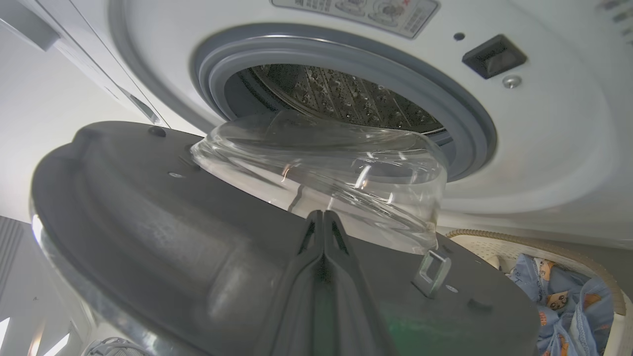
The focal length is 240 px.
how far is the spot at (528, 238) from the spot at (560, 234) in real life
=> approx. 4.4 cm
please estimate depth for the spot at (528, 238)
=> approx. 35.1 cm
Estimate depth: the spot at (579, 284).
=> approx. 32.3 cm
